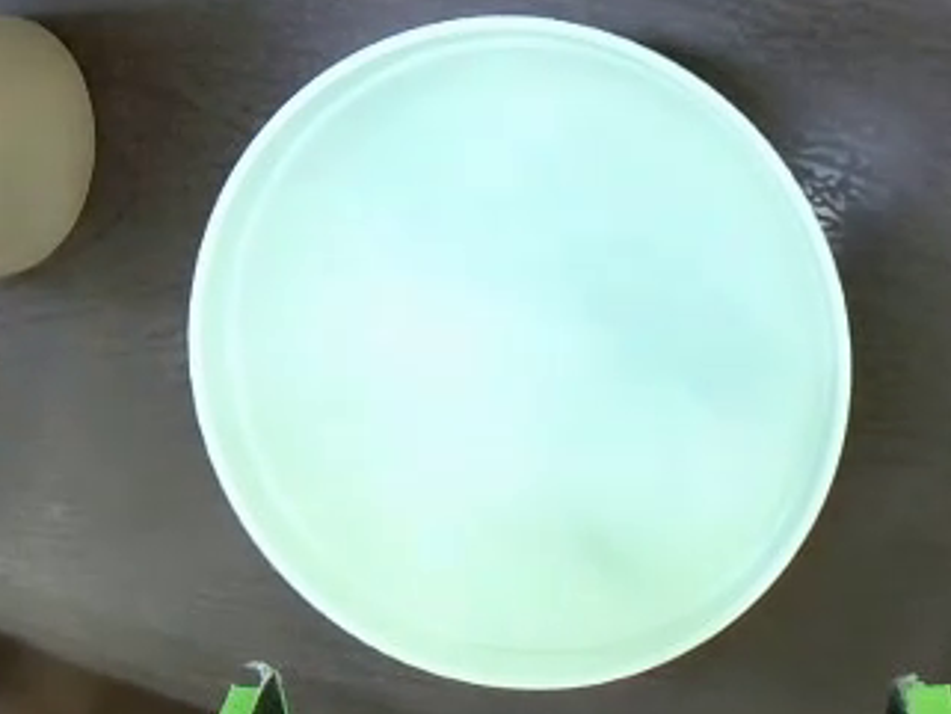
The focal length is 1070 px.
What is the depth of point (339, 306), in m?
0.21
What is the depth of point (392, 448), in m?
0.22
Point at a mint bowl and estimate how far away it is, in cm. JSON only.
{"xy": [516, 348], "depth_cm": 21.6}
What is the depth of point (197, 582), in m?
0.26
